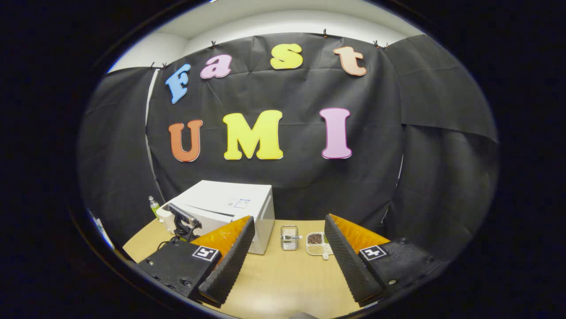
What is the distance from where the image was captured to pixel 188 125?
0.733 m

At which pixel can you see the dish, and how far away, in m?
(319, 244), 0.518 m

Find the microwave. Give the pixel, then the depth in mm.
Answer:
(234, 208), 468 mm

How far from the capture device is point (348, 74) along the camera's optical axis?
58.8 cm

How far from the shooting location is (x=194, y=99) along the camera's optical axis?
684mm

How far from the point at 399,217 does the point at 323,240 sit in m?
0.556

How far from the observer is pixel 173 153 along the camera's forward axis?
78.9 centimetres

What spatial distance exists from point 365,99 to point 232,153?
32.53 inches

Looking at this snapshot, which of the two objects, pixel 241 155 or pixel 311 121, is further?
pixel 241 155

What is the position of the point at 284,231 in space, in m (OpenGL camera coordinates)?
(-0.001, -0.352, -0.578)

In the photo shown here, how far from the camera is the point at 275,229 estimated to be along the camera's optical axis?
654mm

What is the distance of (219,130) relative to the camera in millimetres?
743

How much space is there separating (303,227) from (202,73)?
48.35 inches

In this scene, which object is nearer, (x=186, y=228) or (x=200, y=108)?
(x=186, y=228)

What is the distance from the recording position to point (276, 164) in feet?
2.532

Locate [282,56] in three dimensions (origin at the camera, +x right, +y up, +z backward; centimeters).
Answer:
(-1.4, 69.5, -59.4)

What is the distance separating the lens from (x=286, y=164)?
30.09 inches

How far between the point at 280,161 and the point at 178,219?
58.6cm
